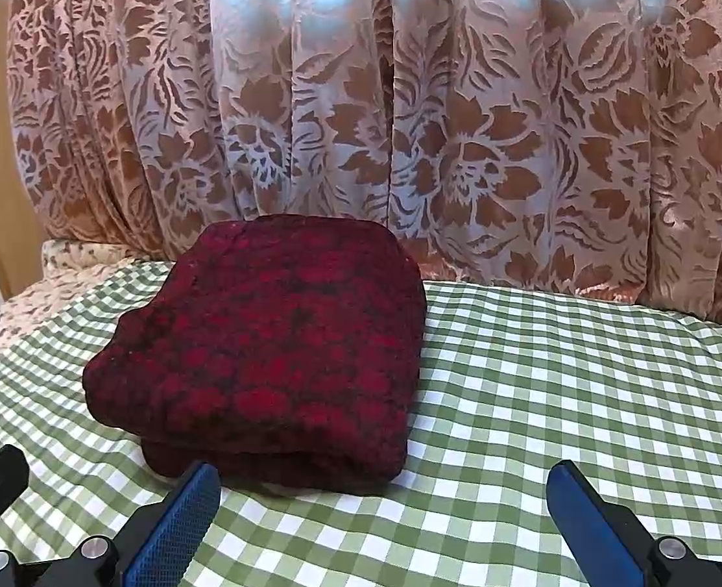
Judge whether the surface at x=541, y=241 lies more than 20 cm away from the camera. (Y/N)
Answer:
Y
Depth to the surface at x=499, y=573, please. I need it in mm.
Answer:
Around 169 mm.
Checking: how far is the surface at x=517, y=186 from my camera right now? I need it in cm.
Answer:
Roughly 45.5 cm from the viewpoint.
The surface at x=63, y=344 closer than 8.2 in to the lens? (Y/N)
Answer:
N
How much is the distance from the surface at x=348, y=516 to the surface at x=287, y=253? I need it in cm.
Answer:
It comes to 20.1 cm.
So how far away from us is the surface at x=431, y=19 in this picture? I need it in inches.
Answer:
About 15.9 in from the camera.
